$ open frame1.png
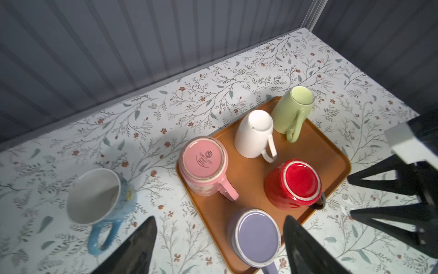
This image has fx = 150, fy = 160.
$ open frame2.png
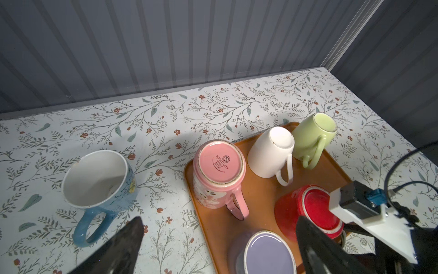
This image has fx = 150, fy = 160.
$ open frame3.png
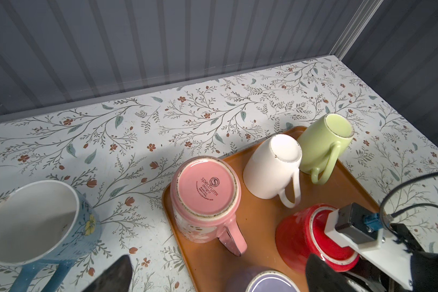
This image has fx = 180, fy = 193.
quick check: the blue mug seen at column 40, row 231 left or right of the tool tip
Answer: Left
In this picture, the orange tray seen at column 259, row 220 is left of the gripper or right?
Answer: Right
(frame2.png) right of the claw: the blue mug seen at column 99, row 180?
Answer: No
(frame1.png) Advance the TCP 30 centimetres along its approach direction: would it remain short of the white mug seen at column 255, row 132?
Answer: No
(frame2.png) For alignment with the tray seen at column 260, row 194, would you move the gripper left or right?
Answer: Right
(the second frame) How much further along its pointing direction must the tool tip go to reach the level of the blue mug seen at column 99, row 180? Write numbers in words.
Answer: Fifteen centimetres
